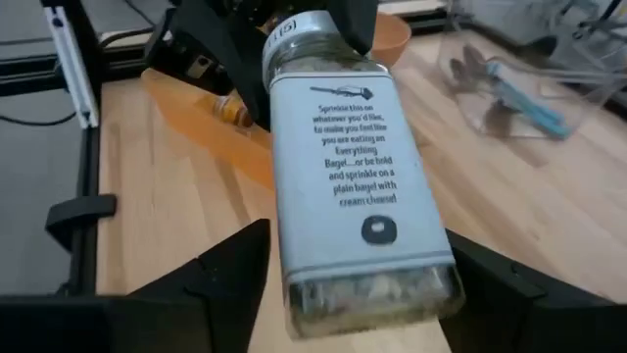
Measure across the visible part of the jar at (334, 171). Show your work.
True span ≈ 4.0 cm
Edges: (276, 180), (419, 158)
Span in pixels = √((419 − 276)² + (180 − 158)²) = 145 px
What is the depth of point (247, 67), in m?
0.145
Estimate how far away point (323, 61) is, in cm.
10.7
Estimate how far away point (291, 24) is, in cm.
11.9
